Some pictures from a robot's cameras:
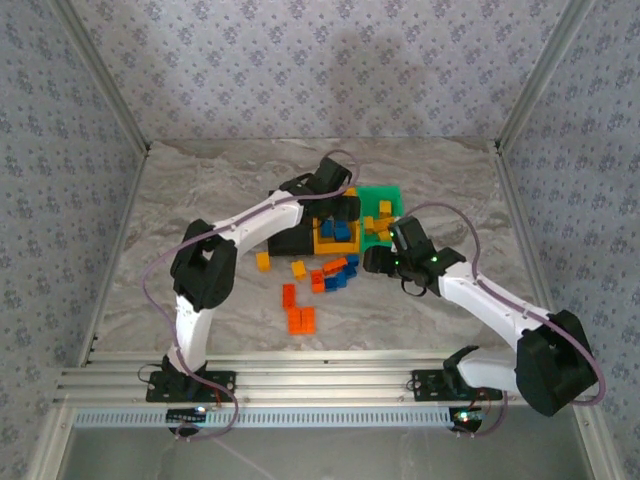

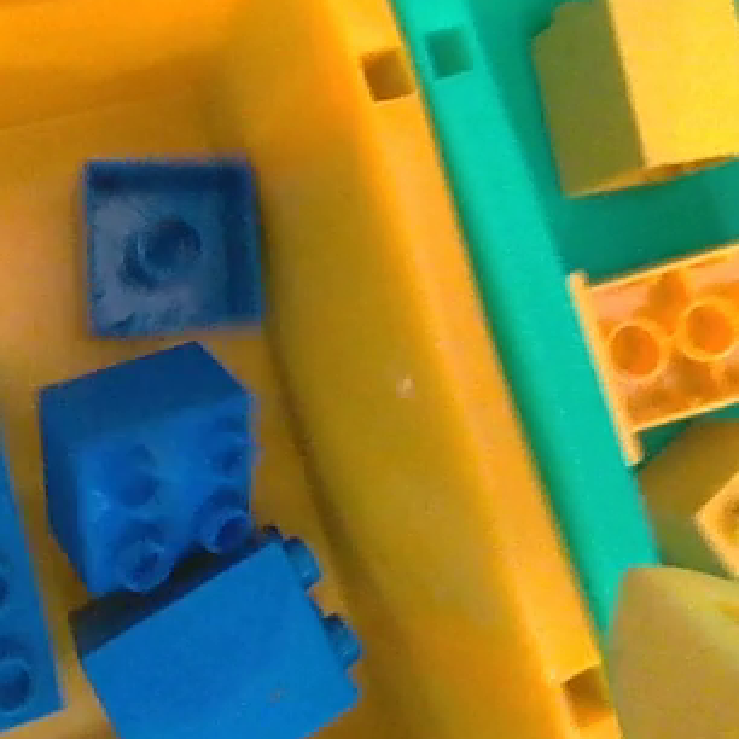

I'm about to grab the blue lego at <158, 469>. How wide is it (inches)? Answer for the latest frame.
1.6
